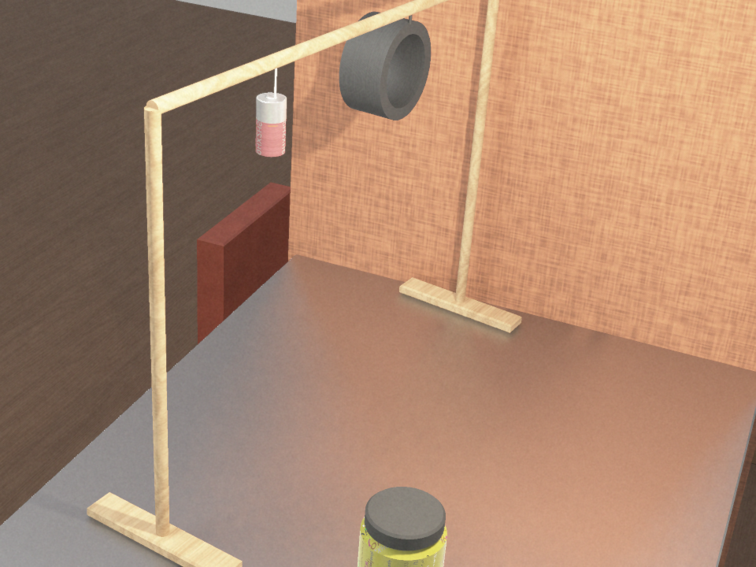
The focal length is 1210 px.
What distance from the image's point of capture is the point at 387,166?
4.984ft

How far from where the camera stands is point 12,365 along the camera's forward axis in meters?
2.97

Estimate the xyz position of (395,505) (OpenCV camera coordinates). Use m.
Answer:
(0.014, 0.172, 0.940)

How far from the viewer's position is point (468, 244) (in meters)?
1.48

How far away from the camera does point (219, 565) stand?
1.07 m

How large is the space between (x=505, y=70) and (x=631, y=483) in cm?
49.4

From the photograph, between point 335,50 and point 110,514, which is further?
point 335,50

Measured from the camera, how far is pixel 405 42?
1.25 m

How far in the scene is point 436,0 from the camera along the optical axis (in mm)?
1219

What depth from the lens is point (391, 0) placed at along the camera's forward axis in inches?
56.00

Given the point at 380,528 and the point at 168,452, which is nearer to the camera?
the point at 380,528

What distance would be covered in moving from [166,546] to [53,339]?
209.3 cm

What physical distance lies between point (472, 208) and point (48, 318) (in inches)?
77.85

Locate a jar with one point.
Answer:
(402,530)

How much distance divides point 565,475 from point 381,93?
43.0 centimetres

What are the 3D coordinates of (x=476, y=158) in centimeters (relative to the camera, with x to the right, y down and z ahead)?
(11.6, -14.7, 142.6)

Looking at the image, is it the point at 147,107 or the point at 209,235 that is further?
the point at 209,235

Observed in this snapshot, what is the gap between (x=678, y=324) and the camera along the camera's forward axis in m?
1.46
